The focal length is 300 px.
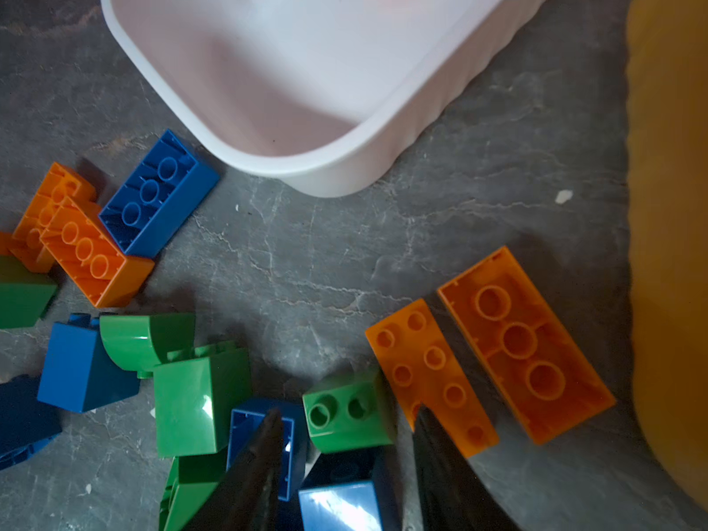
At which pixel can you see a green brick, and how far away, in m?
[351,428], 0.125 m

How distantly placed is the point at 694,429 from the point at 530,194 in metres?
0.094

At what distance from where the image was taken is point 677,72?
0.099 metres

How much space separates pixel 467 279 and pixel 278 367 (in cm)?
10.5

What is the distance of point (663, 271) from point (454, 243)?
0.236ft

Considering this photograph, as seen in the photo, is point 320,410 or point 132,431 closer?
point 320,410

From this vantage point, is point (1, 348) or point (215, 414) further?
point (1, 348)

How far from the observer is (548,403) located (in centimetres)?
11.7

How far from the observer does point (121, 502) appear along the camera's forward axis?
171 mm

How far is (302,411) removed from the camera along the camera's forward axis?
0.147 meters

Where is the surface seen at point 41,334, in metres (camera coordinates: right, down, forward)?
(-0.216, 0.045, 0.199)

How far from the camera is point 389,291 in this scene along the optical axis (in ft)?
0.502

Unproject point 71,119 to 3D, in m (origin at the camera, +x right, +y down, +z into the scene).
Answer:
(-0.211, -0.103, 0.213)

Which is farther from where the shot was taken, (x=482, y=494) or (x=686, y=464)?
(x=686, y=464)

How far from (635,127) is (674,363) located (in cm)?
8.7

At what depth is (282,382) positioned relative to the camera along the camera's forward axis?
16.0cm

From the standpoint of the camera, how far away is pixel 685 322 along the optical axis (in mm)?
93

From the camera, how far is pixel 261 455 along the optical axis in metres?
0.076
